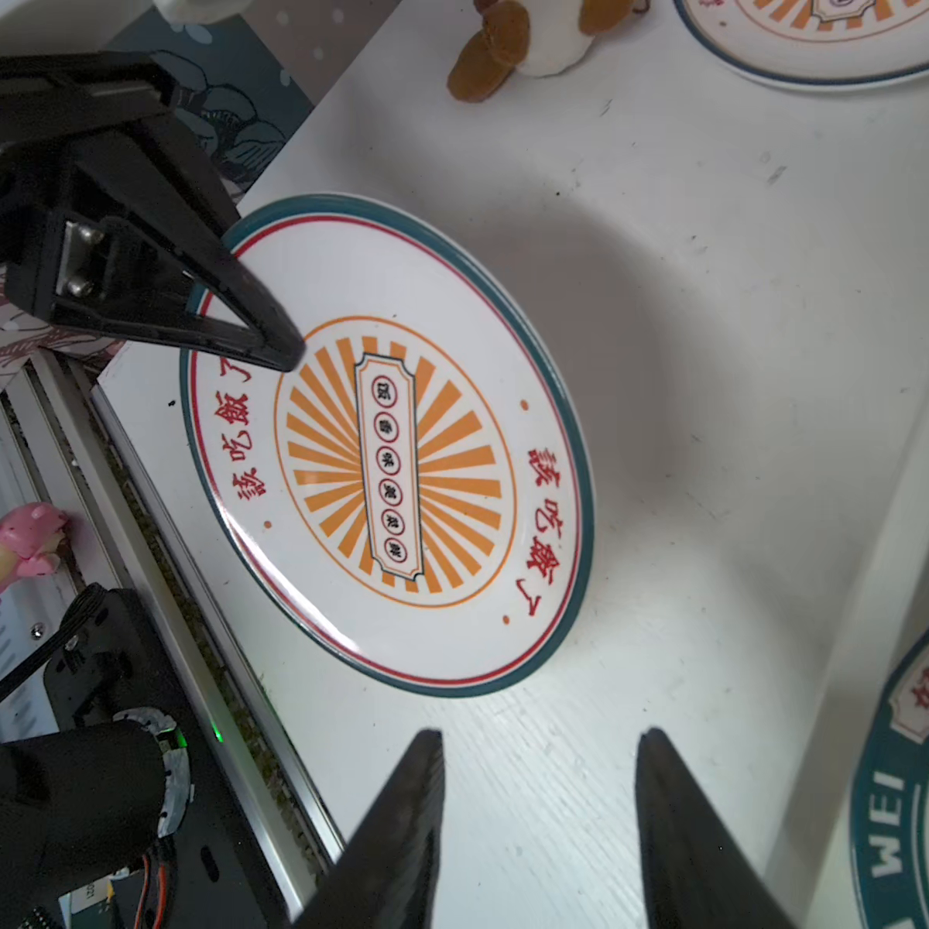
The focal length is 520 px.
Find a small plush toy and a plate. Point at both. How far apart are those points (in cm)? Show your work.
Small plush toy: at (8, 553), depth ≈ 31.2 cm
Plate: at (395, 469), depth ≈ 19.6 cm
Offset in the image plane ≈ 27.0 cm
Depth offset = 31.2 - 19.6 = 11.6 cm
Total distance = √(offset in the image plane² + depth offset²) = √(27.0² + 11.6²) = 29.4 cm
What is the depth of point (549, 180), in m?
0.278
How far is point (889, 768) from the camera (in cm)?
17.1
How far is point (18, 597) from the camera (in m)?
0.335
